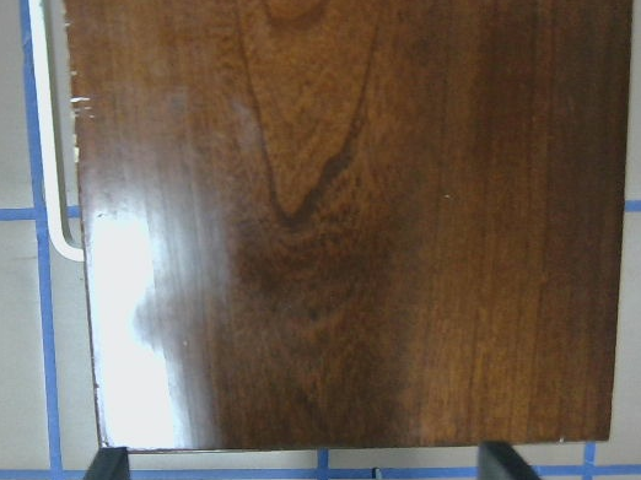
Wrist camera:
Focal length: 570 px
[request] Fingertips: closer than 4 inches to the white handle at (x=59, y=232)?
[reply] Nope
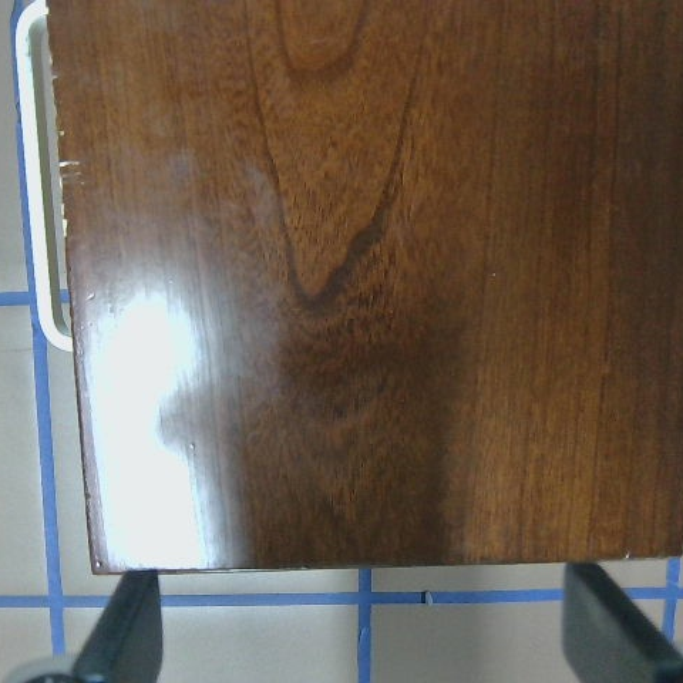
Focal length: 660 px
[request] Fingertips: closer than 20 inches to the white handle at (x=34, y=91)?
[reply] Yep
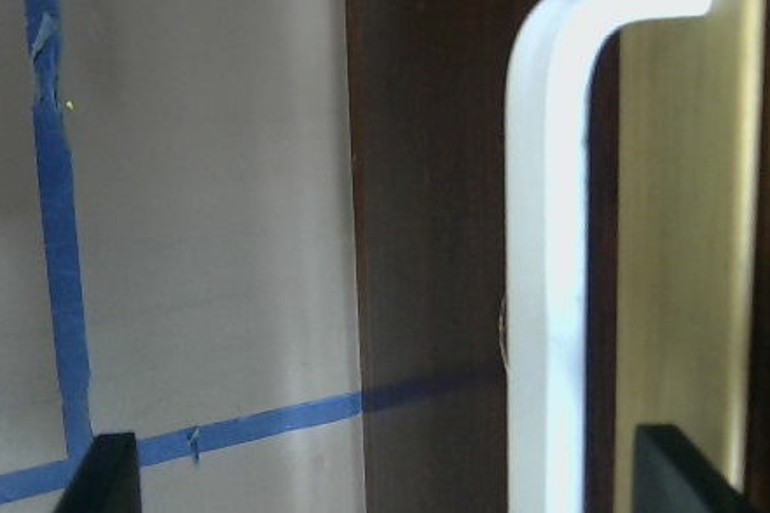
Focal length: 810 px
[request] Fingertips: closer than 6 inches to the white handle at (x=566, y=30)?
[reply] Yep
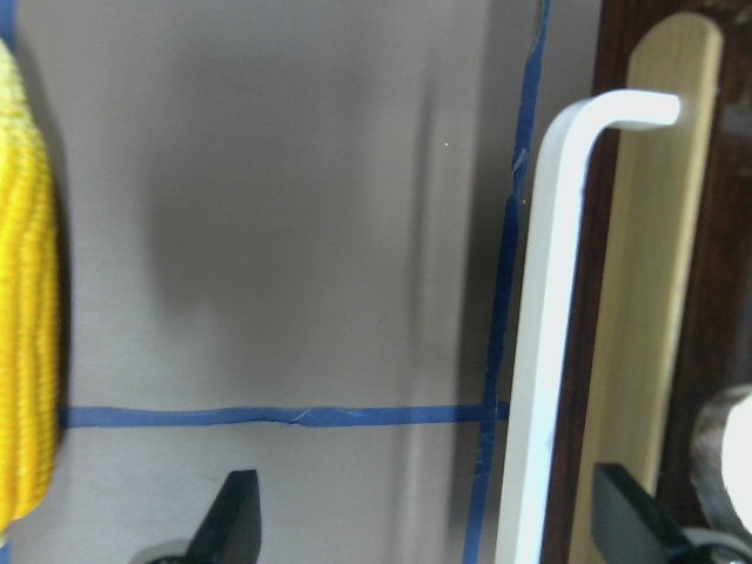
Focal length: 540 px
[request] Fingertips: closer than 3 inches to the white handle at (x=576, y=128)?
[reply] Nope
